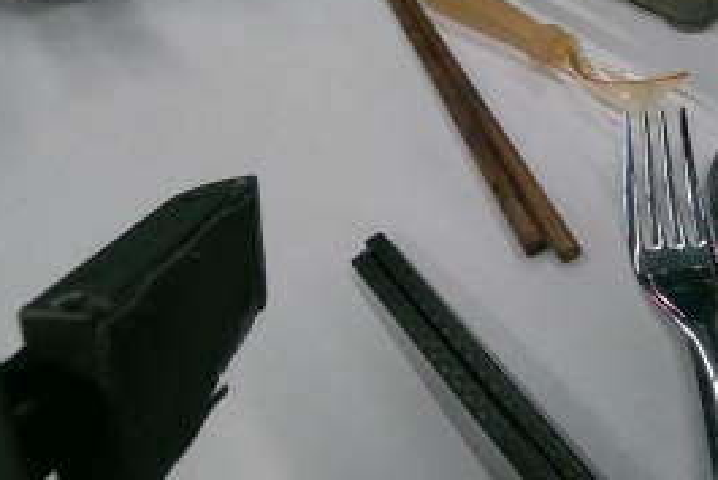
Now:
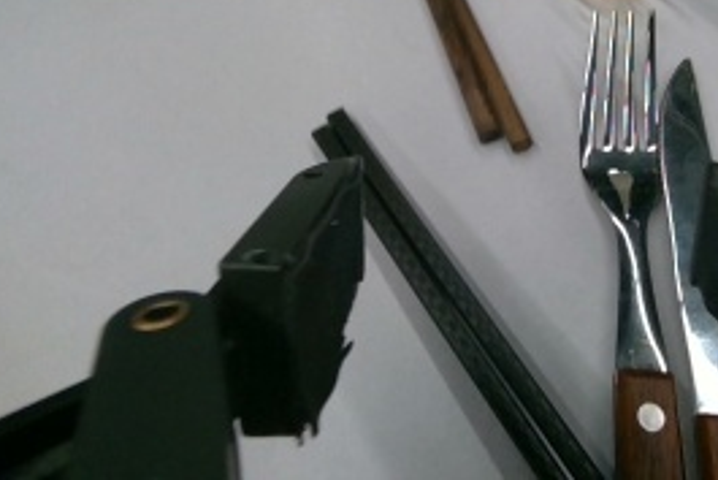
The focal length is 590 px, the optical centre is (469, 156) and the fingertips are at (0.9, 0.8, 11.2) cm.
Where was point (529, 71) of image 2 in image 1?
[566, 178]
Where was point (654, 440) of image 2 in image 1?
out of view
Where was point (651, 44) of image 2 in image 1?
[686, 140]
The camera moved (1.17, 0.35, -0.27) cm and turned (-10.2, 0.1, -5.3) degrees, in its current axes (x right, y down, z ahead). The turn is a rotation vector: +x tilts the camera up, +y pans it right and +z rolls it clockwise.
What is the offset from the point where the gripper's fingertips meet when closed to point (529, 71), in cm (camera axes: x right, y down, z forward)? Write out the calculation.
Same point in image 1: (566, 178)
Lens distortion: small
Without the rotation = (566, 178) rotated by (10.2, -0.1, 5.3) degrees = (568, 82)
Disparity in x = 568 - 529 = 39 px
Pixels from centre = 568 - 469 = 99 px
Depth = (focal length * move right - pixels from centre * move ahead) / disparity = (590 * 1.17 - 99 * (-0.27)) / 39 = (690.3 - (-26.73)) / 39 = 717.03 / 39 = 18.4 cm
Right of the camera = (x - centre x) * depth / focal length = (529 - 469) * 18.4 / 590 = 1.9 cm
Down from the camera = (y - centre y) * depth / focal length = (71 - 156) * 18.4 / 590 = -2.7 cm
From the fingertips = (right, down, depth) - fingertips = (1.9, -2.7, 18.4) - (0.9, 0.8, 11.2) = (1.0, -3.5, 7.2) cm
Is that point where the fingertips would close? no
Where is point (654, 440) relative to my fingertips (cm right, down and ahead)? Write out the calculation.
Same point in image 1: out of view, so can't triangulate
Depth: about 12.4 cm
Right of the camera = (x - centre x) * depth / focal length = (654 - 469) * 12.4 / 590 = 3.9 cm
Down from the camera = (y - centre y) * depth / focal length = (440 - 156) * 12.4 / 590 = 6.0 cm
From the fingertips = (right, down, depth) - fingertips = (3.9, 6.0, 12.4) - (0.9, 0.8, 11.2) = (3.0, 5.2, 1.2) cm
Is that point where the fingertips would close? no
